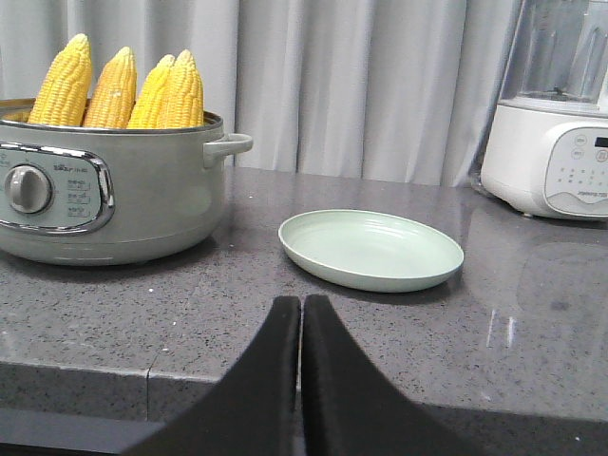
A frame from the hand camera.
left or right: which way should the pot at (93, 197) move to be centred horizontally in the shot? right
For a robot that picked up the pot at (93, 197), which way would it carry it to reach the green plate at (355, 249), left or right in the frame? right
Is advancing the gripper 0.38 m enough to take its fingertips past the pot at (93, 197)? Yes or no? yes
